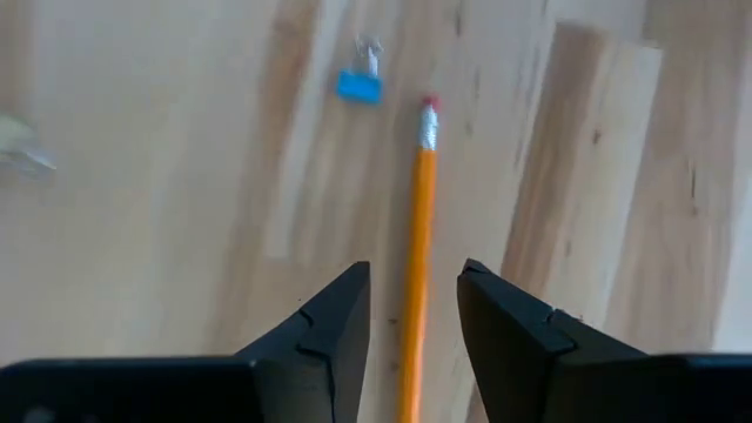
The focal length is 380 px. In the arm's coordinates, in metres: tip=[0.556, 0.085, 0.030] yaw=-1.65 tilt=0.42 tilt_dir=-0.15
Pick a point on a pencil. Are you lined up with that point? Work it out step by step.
Pencil: at (414, 259)
Spot straight below the gripper: (413, 272)
Error right in the image ≈ 0.001 m
Error up in the image ≈ 0.004 m
Image right, in the arm's axes = (cos(yaw), sin(yaw)) = (cos(-1.65), sin(-1.65)) = (-0.079, -0.997)
Image up, in the arm's axes = (-sin(yaw), cos(yaw)) = (0.997, -0.079)
Move = error right × image right + error up × image up = 0.001 × (-0.079, -0.997) + 0.004 × (0.997, -0.079) = (0.004, -0.001) m
New position = tip + move = (0.556, 0.085) + (0.004, -0.001) = (0.560, 0.084) m
Length of the move = √(0.004² + (-0.001)²) = 0.004 m
Lined up (within 0.02 m)? 0.004 < 0.02, so yes
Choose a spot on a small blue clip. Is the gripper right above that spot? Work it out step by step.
Small blue clip: at (357, 86)
Spot straight below the gripper: (413, 272)
Error right in the image ≈ -0.019 m
Error up in the image ≈ 0.063 m
Image right, in the arm's axes = (cos(yaw), sin(yaw)) = (cos(-1.65), sin(-1.65)) = (-0.079, -0.997)
Image up, in the arm's axes = (-sin(yaw), cos(yaw)) = (0.997, -0.079)
Move = error right × image right + error up × image up = -0.019 × (-0.079, -0.997) + 0.063 × (0.997, -0.079) = (0.064, 0.014) m
New position = tip + move = (0.556, 0.085) + (0.064, 0.014) = (0.620, 0.099) m
Length of the move = √(0.064² + 0.014²) = 0.066 m
Lined up (within 0.02 m)? 0.066 ≥ 0.02, so no
